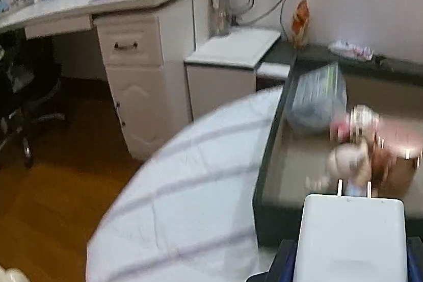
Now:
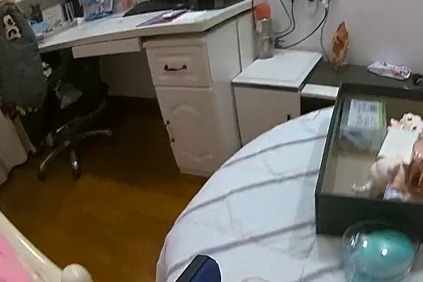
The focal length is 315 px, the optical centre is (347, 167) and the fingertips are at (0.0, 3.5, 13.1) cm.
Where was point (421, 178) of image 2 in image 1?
[386, 173]
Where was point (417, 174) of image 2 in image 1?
[381, 167]
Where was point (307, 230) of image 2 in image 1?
[247, 243]
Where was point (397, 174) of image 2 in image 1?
[362, 166]
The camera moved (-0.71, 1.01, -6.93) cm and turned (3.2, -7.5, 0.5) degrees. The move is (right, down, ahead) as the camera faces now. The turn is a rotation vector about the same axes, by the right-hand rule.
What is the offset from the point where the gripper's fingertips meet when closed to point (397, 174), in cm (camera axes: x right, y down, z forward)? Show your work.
Same point in image 1: (362, 166)
Lens distortion: small
Corrected for the turn = (362, 166) rotated by (-3.2, 7.5, -0.5) degrees = (404, 183)
Shift in y = 183 - 174 = 9 px, too small to triangulate
Depth by eye ≈ 31.1 cm
Right of the camera = (x - centre x) × depth / focal length = (397 - 347) × 31.1 / 315 = 4.9 cm
Down from the camera = (y - centre y) × depth / focal length = (174 - 167) × 31.1 / 315 = 0.7 cm
Offset = (right, down, depth) - fingertips = (4.9, 0.7, 31.1) - (0.0, 3.5, 13.1) = (4.9, -2.8, 18.0) cm
Between the fingers? no
